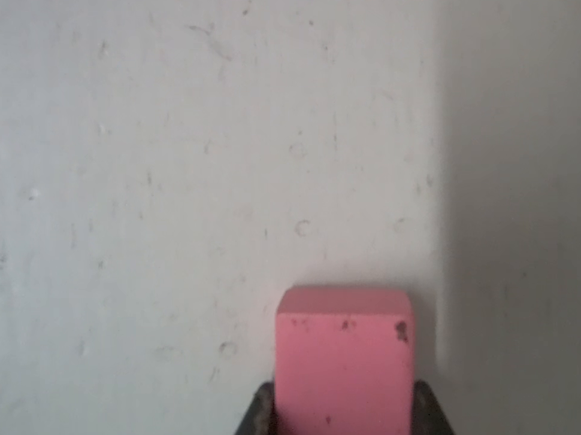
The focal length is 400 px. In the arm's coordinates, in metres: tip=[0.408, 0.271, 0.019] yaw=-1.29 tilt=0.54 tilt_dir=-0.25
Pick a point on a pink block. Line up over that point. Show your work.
Pink block: pixel (343, 349)
Spot straight below the gripper: (346, 403)
Offset right in the picture ≈ -0.004 m
Offset up in the picture ≈ 0.018 m
Picture right, in the arm's axes = (cos(yaw), sin(yaw)) = (cos(-1.29), sin(-1.29)) = (0.277, -0.961)
Picture up, in the arm's axes = (-sin(yaw), cos(yaw)) = (0.961, 0.277)
Move = offset right × picture right + offset up × picture up = -0.004 × (0.277, -0.961) + 0.018 × (0.961, 0.277) = (0.016, 0.009) m
Target = tip + move = (0.408, 0.271) + (0.016, 0.009) = (0.424, 0.280) m
Length of the move = √(0.016² + 0.009²) = 0.018 m
Lined up before moving (within 0.02 m)? 0.018 < 0.02, so yes
